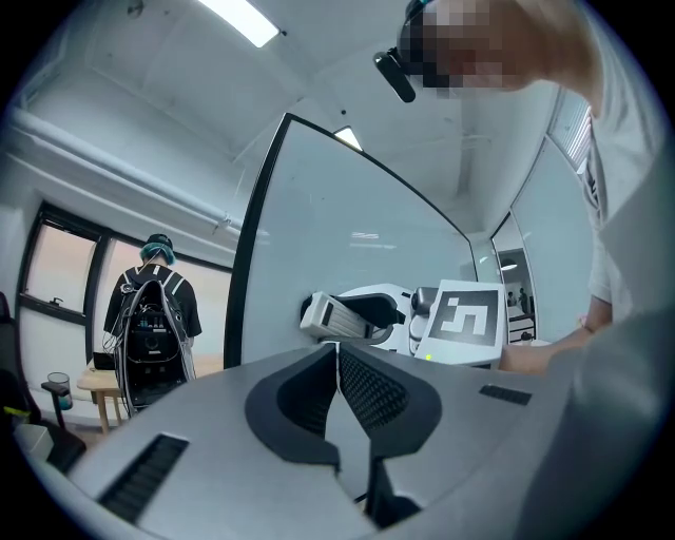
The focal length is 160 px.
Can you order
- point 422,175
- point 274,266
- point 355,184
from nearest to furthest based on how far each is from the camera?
point 274,266, point 355,184, point 422,175

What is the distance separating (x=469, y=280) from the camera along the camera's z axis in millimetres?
712

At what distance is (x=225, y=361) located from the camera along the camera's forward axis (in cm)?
14.7

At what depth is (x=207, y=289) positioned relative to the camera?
1.900m

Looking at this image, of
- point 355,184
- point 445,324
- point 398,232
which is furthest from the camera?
point 398,232

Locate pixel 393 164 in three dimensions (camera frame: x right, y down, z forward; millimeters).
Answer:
(871, -1625, 2140)

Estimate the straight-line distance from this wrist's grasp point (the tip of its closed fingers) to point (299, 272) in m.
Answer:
0.141

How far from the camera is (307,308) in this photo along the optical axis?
0.687ft

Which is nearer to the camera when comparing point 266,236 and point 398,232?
point 266,236

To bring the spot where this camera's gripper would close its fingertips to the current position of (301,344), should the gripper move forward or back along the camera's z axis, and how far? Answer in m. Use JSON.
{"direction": "forward", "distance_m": 0.094}

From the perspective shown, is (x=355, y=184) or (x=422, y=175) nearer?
(x=355, y=184)

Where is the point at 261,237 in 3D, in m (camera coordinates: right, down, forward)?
(-0.106, -0.042, 0.206)

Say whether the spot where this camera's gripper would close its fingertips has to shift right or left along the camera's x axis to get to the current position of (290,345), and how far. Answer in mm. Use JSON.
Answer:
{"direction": "left", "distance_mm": 71}

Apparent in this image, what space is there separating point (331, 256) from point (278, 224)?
9.8 cm

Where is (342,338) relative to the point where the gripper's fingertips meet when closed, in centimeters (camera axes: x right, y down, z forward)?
(-0.2, 3.5, 8.1)

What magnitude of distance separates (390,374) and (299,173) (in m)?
0.314

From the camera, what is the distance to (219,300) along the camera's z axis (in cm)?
200.1

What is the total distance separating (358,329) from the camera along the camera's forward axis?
0.220 metres

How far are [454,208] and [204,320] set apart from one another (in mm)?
4822

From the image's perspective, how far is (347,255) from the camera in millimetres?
281

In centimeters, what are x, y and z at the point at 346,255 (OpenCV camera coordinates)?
(1.5, -2.2, 27.9)

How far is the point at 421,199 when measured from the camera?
0.534 m

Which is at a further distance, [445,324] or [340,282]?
[340,282]

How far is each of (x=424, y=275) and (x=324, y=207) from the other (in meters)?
0.333

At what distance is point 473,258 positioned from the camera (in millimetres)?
847

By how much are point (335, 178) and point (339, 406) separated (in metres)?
0.424

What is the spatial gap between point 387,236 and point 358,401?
335 mm
